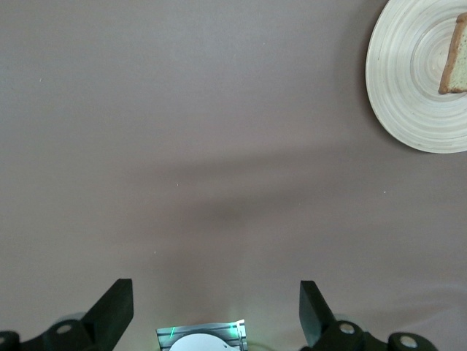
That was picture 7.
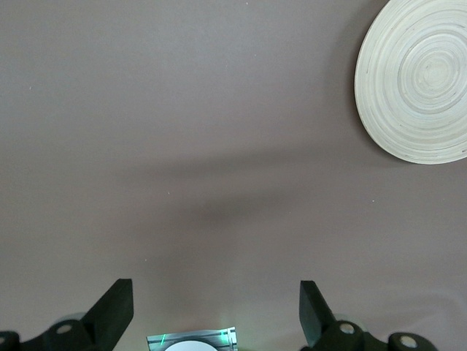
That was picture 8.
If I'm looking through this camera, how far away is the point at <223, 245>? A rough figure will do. 56 centimetres
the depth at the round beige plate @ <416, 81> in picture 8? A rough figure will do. 47 centimetres
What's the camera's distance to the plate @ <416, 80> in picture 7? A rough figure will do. 46 centimetres
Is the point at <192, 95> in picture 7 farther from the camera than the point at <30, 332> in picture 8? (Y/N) N
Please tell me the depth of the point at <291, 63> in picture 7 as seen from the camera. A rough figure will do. 46 centimetres
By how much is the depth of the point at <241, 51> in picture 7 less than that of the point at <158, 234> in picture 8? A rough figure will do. 9 centimetres
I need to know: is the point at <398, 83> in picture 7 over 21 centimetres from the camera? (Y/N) Y
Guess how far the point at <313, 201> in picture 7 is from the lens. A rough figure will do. 54 centimetres
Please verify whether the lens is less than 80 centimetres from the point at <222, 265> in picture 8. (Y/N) Y
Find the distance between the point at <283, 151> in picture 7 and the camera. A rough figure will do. 50 centimetres
